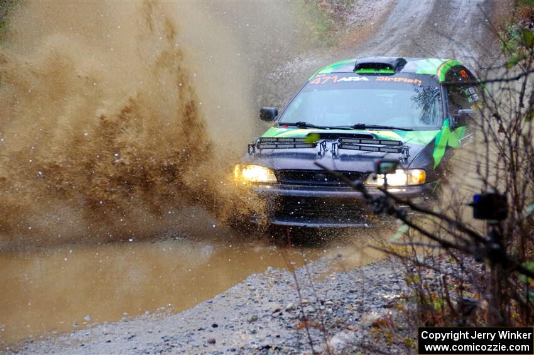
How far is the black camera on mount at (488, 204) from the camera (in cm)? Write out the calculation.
Opposite edges: (468, 205), (508, 205)
Actual size ~ 14.7 cm
Size in the image = 508 - 468 = 40 px
Focal length ~ 2830 px
Depth = focal length * actual size / size in the image = 2830 * 14.7 / 40 = 1040.0 cm
